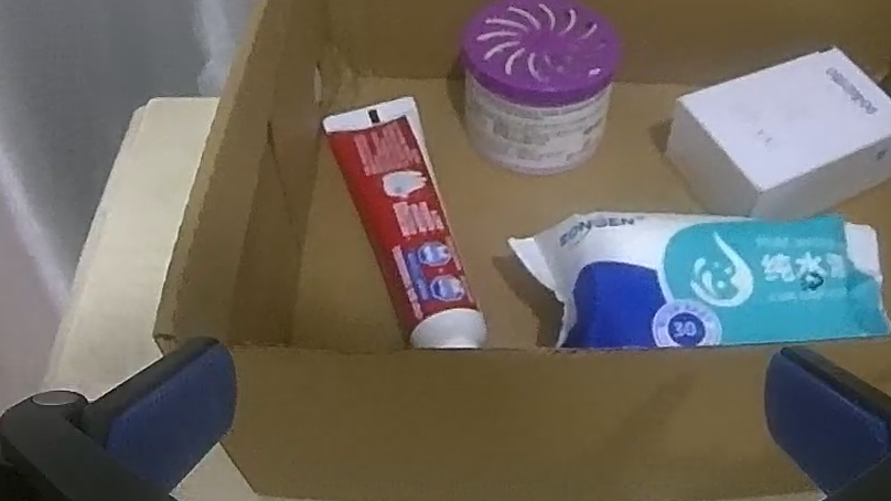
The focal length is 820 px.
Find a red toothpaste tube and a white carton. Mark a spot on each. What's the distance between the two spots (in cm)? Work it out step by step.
Red toothpaste tube: pixel (403, 236), depth ~ 27.7 cm
White carton: pixel (792, 137), depth ~ 29.3 cm
Offset across the image ~ 14.7 cm
Depth offset = 29.3 - 27.7 = 1.6 cm
Straight-line distance = sqrt(offset across the image**2 + depth offset**2) = sqrt(14.7**2 + 1.6**2) = 14.8 cm
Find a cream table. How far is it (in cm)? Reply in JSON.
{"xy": [114, 236], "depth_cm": 30.6}
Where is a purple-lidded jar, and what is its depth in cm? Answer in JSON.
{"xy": [538, 84], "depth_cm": 29.4}
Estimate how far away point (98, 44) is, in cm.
39.8
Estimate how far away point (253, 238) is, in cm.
22.4
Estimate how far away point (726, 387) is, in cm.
17.9
